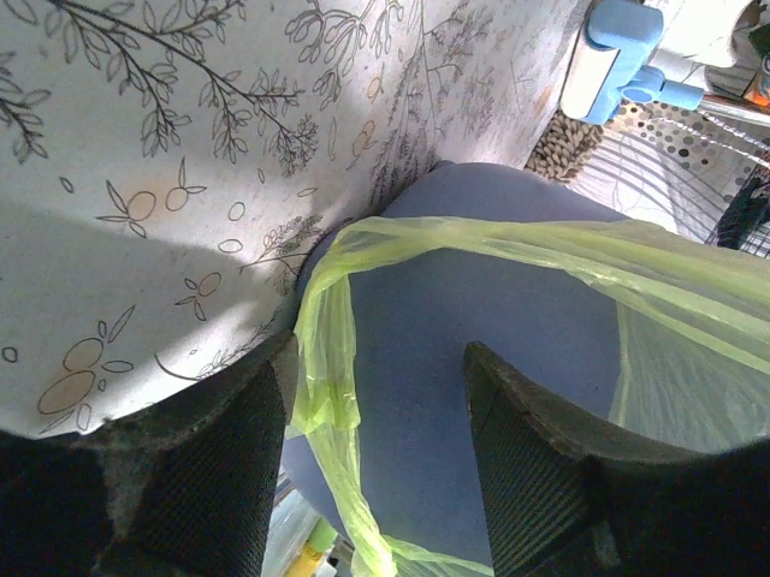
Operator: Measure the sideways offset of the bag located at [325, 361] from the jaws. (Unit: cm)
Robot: left by 1.8cm
